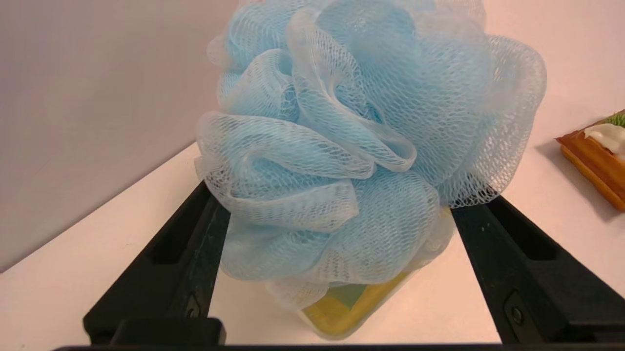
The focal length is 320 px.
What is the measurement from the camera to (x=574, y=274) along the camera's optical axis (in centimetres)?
7.1

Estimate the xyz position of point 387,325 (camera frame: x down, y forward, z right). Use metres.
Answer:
(0.119, 0.252, 0.061)

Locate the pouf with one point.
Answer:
(352, 146)

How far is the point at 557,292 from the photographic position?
0.07 metres

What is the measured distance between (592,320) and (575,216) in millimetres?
287

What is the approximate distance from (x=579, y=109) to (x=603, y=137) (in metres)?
0.07

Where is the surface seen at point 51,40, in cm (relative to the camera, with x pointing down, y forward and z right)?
(-8.4, 19.1, -16.0)

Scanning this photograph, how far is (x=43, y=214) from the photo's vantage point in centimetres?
27.2

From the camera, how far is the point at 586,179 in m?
0.30

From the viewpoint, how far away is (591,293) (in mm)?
67

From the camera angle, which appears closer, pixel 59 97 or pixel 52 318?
pixel 59 97

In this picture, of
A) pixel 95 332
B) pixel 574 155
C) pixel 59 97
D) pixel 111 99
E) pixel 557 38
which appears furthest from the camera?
pixel 557 38

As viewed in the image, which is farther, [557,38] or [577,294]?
[557,38]

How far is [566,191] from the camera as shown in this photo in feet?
0.97

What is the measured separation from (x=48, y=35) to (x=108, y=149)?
0.347ft

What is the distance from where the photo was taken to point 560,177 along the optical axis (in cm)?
30.2

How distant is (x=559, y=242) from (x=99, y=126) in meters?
0.40

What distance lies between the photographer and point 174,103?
286 millimetres
